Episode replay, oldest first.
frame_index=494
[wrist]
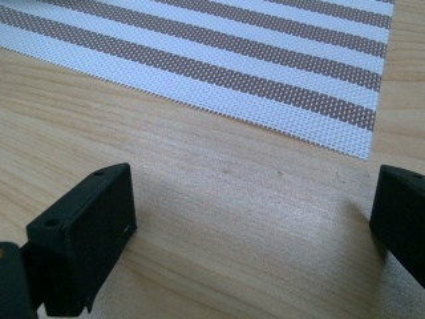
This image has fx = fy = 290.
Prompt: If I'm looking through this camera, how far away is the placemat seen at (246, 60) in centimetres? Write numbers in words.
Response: Fourteen centimetres

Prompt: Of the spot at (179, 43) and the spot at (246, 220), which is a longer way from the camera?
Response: The spot at (179, 43)

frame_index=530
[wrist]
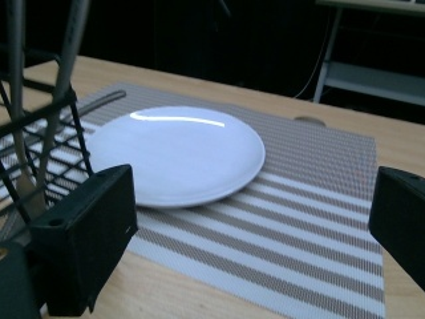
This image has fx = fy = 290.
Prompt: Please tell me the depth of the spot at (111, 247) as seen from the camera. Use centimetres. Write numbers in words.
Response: Eight centimetres

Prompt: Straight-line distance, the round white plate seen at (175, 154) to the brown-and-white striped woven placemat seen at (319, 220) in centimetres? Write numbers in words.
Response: Seventeen centimetres

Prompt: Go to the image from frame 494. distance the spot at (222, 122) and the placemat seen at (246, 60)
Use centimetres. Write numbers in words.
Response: Four centimetres

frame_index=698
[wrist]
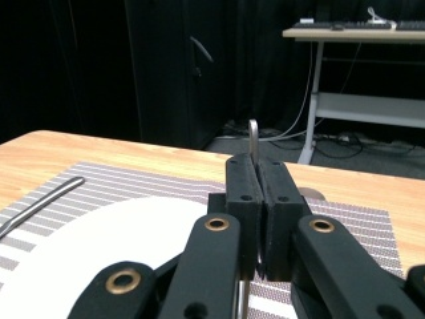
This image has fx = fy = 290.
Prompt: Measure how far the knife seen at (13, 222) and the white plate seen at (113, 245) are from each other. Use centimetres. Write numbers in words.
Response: Fourteen centimetres

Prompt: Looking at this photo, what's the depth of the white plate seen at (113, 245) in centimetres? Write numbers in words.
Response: Thirty centimetres

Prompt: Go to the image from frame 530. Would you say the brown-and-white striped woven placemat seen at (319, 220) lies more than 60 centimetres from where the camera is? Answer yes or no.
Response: No

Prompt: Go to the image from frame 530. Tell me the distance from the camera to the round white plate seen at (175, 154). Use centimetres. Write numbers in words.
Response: Thirty-four centimetres

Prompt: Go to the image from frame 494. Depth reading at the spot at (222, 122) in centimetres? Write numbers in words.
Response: Twelve centimetres

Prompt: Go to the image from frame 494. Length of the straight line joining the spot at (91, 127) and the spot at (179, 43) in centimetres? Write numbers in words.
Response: Six centimetres

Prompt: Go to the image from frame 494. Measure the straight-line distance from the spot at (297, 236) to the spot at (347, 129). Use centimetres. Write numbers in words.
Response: Five centimetres

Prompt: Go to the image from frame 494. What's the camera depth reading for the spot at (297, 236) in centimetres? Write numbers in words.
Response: Ten centimetres

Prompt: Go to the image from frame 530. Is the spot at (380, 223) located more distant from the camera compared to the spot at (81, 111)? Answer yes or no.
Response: No

